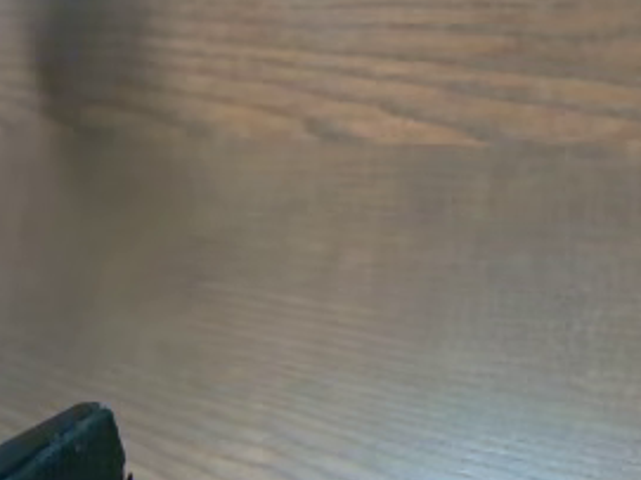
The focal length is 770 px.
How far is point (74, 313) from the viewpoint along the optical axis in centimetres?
45.9

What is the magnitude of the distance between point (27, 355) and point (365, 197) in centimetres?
22.4

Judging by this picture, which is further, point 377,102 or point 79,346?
point 79,346

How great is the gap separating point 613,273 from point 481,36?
13.0 cm

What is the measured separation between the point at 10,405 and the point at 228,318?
0.151 m

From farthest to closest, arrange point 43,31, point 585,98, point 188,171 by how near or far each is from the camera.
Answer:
point 43,31
point 188,171
point 585,98

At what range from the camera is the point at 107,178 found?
47.0 cm

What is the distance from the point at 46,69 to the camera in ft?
1.731

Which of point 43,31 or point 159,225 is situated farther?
point 43,31

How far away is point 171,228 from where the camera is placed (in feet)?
1.419

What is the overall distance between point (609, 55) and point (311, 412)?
205mm

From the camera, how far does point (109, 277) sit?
45.0 cm

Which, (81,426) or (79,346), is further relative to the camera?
(79,346)

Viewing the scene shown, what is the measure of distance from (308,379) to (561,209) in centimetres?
13.9

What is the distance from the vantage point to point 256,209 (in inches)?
15.85

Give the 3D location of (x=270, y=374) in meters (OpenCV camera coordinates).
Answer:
(-0.021, 0.062, 0.375)

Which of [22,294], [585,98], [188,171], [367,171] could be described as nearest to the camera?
[585,98]

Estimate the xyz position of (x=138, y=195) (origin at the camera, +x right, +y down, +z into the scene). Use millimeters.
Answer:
(-97, -26, 453)

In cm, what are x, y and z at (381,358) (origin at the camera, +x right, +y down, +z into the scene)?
(2.8, 5.1, 34.2)

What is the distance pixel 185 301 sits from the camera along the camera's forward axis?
41.5 cm

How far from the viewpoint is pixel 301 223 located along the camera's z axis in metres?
0.384

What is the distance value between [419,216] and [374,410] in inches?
3.41

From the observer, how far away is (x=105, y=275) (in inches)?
17.83
